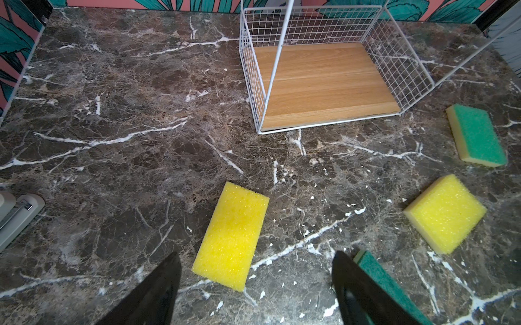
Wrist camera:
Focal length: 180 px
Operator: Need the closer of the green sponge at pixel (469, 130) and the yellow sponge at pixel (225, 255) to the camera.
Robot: The yellow sponge
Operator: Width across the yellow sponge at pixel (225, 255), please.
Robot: 0.067 meters
